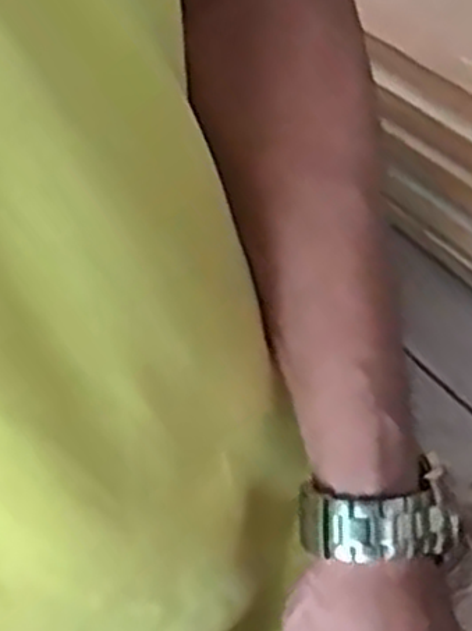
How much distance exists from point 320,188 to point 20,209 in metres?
0.16

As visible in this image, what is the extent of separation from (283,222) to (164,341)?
0.09m

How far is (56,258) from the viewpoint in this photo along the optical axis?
261mm

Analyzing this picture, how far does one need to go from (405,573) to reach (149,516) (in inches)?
4.05

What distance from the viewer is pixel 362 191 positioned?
1.243ft

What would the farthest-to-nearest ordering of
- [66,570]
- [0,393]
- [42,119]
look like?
[66,570], [0,393], [42,119]

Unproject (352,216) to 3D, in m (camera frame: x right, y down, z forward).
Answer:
(0.045, -0.038, 0.378)

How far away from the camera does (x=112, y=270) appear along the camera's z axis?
11.02 inches

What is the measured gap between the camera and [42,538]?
313 millimetres

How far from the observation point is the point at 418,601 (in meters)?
0.38

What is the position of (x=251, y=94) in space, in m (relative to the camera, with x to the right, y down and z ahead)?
(0.006, -0.086, 0.378)

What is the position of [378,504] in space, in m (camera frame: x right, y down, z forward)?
(0.052, 0.069, 0.366)

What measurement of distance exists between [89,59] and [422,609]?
24.4cm

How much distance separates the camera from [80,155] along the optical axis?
0.25 metres

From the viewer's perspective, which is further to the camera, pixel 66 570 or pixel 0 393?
pixel 66 570

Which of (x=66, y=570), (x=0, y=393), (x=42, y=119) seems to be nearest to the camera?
(x=42, y=119)

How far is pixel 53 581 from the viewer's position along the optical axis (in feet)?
1.08

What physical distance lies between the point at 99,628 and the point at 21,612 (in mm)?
42

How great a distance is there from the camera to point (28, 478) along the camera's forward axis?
291mm

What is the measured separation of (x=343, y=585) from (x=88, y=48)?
0.727 ft

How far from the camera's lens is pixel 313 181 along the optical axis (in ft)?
1.24

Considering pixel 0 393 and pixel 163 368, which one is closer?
pixel 0 393

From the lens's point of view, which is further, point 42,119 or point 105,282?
point 105,282
